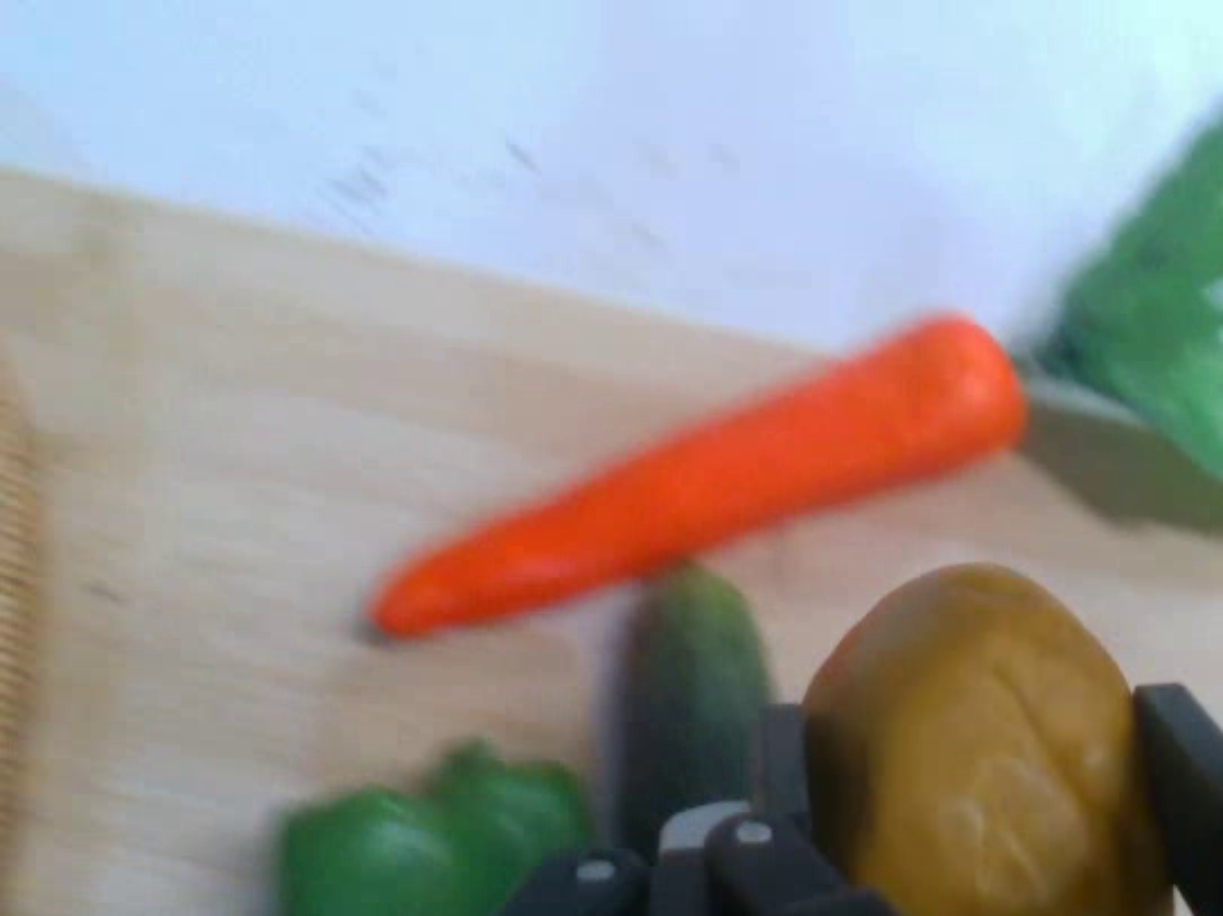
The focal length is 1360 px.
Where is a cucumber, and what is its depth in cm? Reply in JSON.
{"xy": [693, 693], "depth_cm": 31.5}
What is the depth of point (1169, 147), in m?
0.421
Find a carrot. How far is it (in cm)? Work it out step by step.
Position in the image: (930, 400)
Opposite edges: (377, 626), (1009, 366)
Span in pixels = sqrt((1009 - 377)^2 + (626 - 366)^2) = 683 px
Physical span ≈ 17.0 cm
Distance = focal length * physical span / span in pixels = 1360 * 17.0 / 683 = 33.9 cm
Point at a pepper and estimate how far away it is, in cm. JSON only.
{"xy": [393, 878], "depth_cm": 26.8}
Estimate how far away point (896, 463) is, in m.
0.346
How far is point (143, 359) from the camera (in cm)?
35.8
